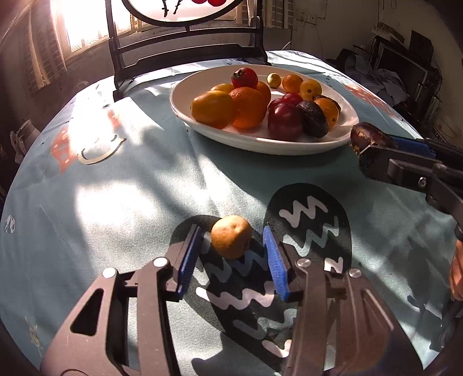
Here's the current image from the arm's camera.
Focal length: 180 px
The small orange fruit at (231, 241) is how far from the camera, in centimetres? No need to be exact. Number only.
10
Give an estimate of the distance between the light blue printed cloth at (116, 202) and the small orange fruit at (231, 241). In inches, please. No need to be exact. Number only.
4
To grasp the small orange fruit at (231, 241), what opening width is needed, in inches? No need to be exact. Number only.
1
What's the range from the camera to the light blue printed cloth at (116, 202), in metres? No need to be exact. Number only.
0.14
